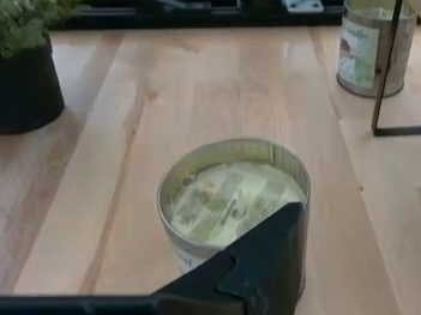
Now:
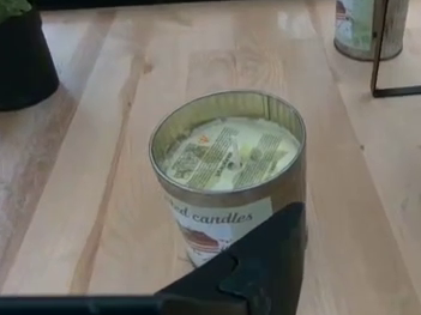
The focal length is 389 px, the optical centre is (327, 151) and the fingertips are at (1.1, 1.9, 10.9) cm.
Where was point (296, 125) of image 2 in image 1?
[301, 175]
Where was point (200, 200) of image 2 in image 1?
[205, 253]
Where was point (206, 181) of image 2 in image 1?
[210, 230]
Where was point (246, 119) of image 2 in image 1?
[251, 164]
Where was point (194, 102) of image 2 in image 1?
[202, 148]
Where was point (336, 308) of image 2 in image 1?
out of view
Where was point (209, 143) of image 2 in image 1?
[214, 188]
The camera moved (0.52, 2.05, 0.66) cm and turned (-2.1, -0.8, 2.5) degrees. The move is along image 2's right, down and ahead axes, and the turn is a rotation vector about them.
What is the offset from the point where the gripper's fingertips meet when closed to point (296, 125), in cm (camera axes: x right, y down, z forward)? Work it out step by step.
In image 1: (301, 175)
Lens distortion: small
With the camera's turn undone = (301, 175) rotated by (2.1, 0.8, -2.5) degrees = (307, 162)
Shift in y = 162 - 125 = 37 px
Pixels from centre = 162 - 151 = 11 px
Depth = (focal length · move down - pixels from centre · move ahead) / shift = (389 · 2.05 - 11 · 0.66) / 37 = (797.45 - 7.26) / 37 = 790.19 / 37 = 21.4 cm
Right of the camera = (x - centre x) · depth / focal length = (296 - 327) · 21.4 / 389 = -1.7 cm
Down from the camera = (y - centre y) · depth / focal length = (125 - 151) · 21.4 / 389 = -1.4 cm
Offset = (right, down, depth) - fingertips = (-1.7, -1.4, 21.4) - (1.1, 1.9, 10.9) = (-2.8, -3.3, 10.5) cm
Would closing now pinch that exact spot? no
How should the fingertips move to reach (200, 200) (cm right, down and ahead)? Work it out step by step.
In image 1: (205, 253)
Lens distortion: small
With the camera's turn undone = (205, 253) rotated by (2.1, 0.8, -2.5) degrees = (216, 243)
Shift in y = 243 - 200 = 43 px
Pixels from centre = 243 - 151 = 92 px
Depth = (focal length · move down - pixels from centre · move ahead) / shift = (389 · 2.05 - 92 · 0.66) / 43 = (797.45 - 60.72) / 43 = 736.73 / 43 = 17.1 cm
Right of the camera = (x - centre x) · depth / focal length = (200 - 327) · 17.1 / 389 = -5.6 cm
Down from the camera = (y - centre y) · depth / focal length = (200 - 151) · 17.1 / 389 = 2.2 cm
Offset = (right, down, depth) - fingertips = (-5.6, 2.2, 17.1) - (1.1, 1.9, 10.9) = (-6.7, 0.3, 6.2) cm
Would closing now pinch that exact spot? no
